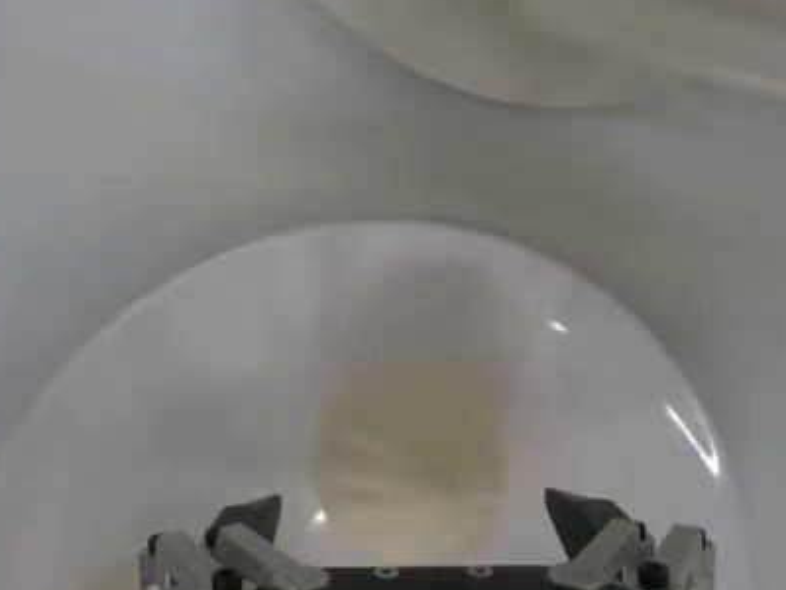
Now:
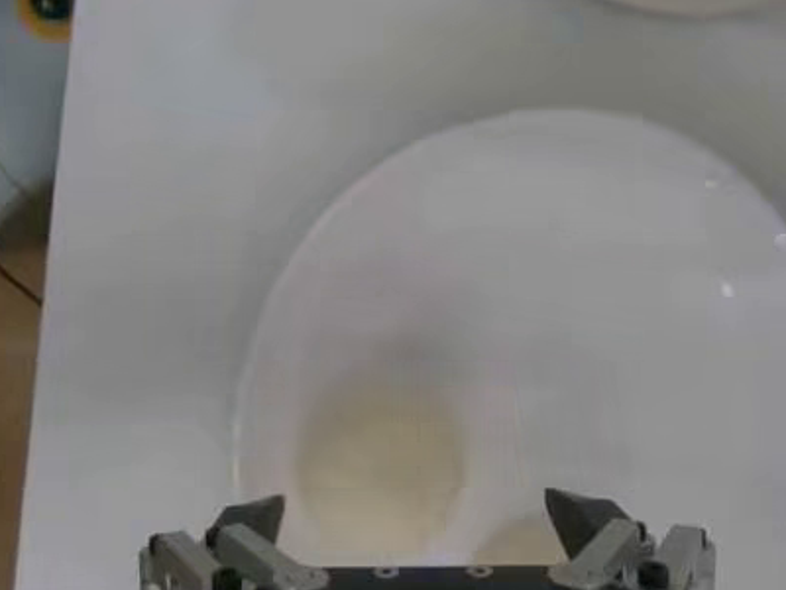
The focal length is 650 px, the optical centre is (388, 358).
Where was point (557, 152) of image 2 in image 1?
[386, 272]
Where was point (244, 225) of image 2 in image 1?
out of view
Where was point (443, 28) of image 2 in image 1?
[250, 117]
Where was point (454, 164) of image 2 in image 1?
[254, 288]
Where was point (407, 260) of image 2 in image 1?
[198, 407]
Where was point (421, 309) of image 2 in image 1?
[218, 467]
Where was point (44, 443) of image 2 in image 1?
out of view
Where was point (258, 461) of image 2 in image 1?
out of view
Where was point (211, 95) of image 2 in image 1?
out of view
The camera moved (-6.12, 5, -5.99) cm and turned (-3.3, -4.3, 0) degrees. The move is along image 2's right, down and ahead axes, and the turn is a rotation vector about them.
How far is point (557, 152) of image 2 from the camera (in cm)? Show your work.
In image 1: (386, 272)
Lens distortion: small
Corrected for the turn = (386, 272) rotated by (3.3, 4.3, 0) degrees = (435, 233)
Parallax in x = 435 − 557 = -122 px
Pixels from centre = 435 − 388 = 47 px
Depth = (focal length × move right − pixels from centre × move ahead) / parallax = (650 × (-6.12) − 47 × (-5.99)) / (-122) = (-3978 − (-281.53)) / (-122) = -3696.47 / (-122) = 30.3 cm
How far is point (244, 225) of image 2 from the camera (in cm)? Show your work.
In image 1: out of view, so can't triangulate
Depth by eye ≈ 30.3 cm
